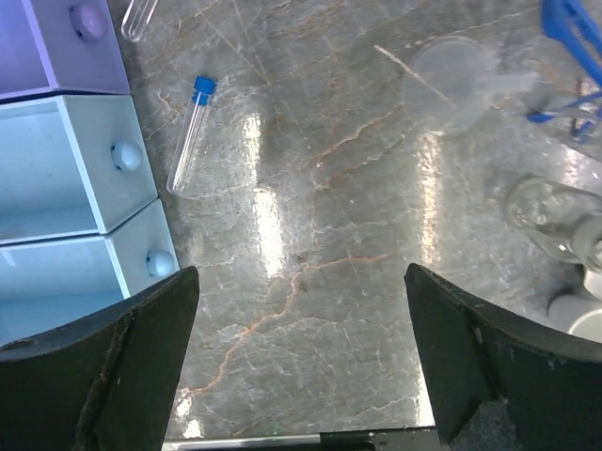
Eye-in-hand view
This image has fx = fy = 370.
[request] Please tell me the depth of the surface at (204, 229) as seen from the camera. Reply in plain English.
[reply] Seen from the camera, the surface at (204, 229) lies at a depth of 28.5 centimetres.
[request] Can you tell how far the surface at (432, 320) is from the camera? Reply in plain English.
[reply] From where the picture was taken, the surface at (432, 320) is about 11.7 centimetres away.
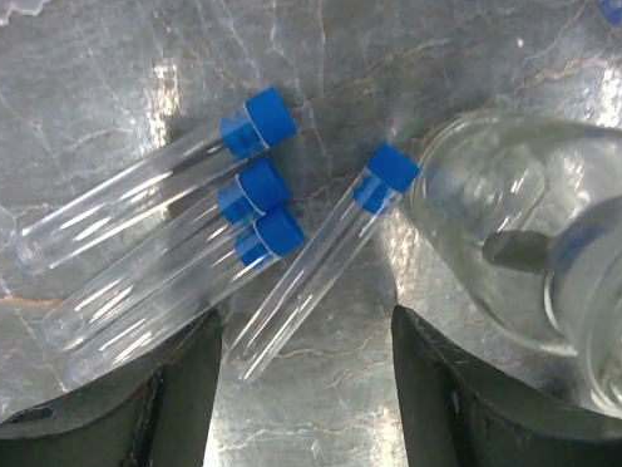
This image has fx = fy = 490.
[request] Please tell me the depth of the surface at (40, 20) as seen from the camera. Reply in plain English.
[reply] Seen from the camera, the surface at (40, 20) lies at a depth of 12.0 centimetres.
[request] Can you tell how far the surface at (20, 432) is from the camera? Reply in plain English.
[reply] From where the picture was taken, the surface at (20, 432) is about 6.2 centimetres away.
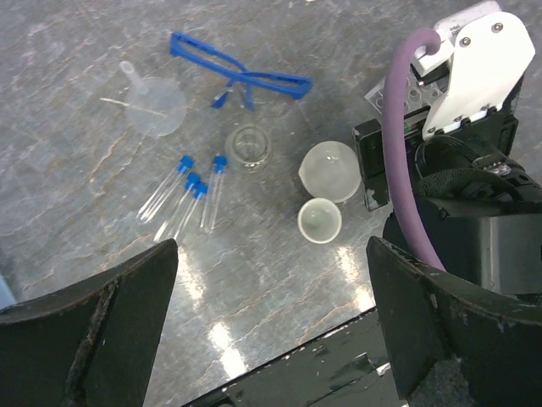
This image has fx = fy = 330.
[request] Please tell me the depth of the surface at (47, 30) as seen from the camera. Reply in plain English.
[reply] Seen from the camera, the surface at (47, 30) lies at a depth of 34.2 centimetres.
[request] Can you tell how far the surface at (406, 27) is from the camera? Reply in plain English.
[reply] From where the picture was taken, the surface at (406, 27) is about 39.0 centimetres away.
